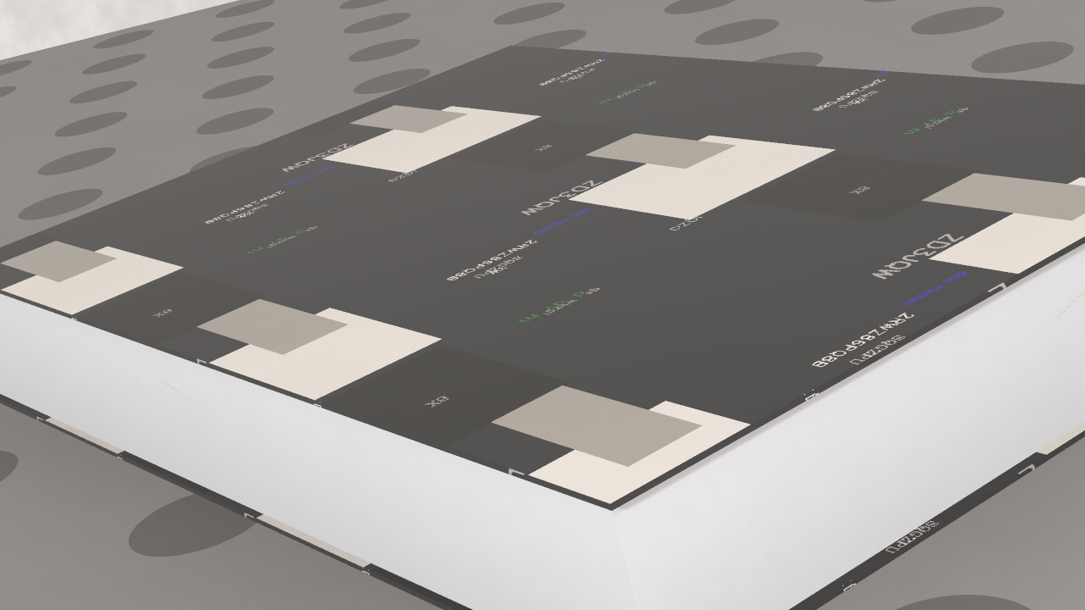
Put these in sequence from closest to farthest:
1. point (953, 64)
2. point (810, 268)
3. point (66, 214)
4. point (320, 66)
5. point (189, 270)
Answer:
point (810, 268)
point (189, 270)
point (953, 64)
point (66, 214)
point (320, 66)

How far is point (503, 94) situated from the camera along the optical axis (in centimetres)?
46.2

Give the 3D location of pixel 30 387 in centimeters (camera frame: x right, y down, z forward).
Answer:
(-10.6, 1.7, 41.8)

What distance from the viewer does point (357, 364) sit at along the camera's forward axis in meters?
0.32

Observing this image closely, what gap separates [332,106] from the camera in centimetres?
62.8

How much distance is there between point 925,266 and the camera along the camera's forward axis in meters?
0.30

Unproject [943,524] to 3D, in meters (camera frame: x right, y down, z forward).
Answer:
(0.057, 0.031, 0.288)

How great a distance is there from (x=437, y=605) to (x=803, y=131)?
128 millimetres

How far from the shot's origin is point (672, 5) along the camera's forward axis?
2.139 feet

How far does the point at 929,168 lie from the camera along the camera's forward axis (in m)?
0.34

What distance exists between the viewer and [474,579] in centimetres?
29.1

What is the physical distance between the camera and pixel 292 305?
352 mm

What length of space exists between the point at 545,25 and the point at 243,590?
375 millimetres

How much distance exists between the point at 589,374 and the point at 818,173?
0.271ft

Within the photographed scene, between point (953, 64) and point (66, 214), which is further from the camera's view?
point (66, 214)

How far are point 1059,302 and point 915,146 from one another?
64 millimetres

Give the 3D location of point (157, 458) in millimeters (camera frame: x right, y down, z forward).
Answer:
(-71, 28, 375)

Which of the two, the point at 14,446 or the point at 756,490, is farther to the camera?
the point at 14,446

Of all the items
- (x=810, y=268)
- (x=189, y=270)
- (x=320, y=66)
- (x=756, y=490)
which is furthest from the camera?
(x=320, y=66)

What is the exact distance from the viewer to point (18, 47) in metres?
3.04

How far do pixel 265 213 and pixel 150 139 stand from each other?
0.24 meters

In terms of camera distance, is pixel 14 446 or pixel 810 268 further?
pixel 14 446
